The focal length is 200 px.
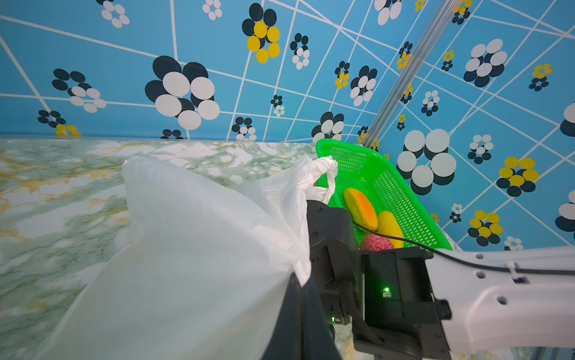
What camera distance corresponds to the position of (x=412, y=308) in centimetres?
15.7

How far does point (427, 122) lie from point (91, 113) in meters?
0.962

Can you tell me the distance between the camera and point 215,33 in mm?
450

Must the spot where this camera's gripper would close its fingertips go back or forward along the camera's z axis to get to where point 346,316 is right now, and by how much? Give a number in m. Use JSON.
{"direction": "forward", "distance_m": 0.078}

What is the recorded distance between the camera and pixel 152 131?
51.7 centimetres

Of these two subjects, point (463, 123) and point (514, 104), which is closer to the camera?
point (514, 104)

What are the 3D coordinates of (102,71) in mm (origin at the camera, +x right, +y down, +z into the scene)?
(-402, -180, 408)

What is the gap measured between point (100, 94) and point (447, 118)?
0.955 meters

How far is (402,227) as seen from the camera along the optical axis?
536 mm

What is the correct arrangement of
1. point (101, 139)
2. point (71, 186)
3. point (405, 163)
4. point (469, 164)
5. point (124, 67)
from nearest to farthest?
1. point (71, 186)
2. point (124, 67)
3. point (101, 139)
4. point (469, 164)
5. point (405, 163)

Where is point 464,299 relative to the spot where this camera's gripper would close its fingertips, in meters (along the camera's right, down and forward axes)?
(0.118, 0.037, 0.049)

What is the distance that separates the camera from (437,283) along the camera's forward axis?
0.159 meters

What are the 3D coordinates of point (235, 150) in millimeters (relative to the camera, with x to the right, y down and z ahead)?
(-183, -45, 572)

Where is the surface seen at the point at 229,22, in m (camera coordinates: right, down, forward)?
(-0.156, -0.300, 0.448)

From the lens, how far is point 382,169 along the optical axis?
0.639m

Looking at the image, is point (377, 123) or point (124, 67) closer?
point (124, 67)

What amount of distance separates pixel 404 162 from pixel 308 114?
425 mm

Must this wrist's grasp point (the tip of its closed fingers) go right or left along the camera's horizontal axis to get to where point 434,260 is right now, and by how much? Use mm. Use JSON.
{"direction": "right", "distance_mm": 116}

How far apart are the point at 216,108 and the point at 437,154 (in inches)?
28.92

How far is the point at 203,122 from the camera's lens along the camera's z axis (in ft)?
1.841

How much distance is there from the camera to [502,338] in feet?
0.451

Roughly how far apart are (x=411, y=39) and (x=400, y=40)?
48mm

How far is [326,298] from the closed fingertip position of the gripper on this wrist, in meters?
0.094

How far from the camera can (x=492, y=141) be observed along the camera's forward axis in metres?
0.585

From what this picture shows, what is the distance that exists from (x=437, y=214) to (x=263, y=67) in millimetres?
729

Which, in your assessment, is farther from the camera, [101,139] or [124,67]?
[101,139]

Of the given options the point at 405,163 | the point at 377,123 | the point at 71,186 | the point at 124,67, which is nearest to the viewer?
the point at 71,186
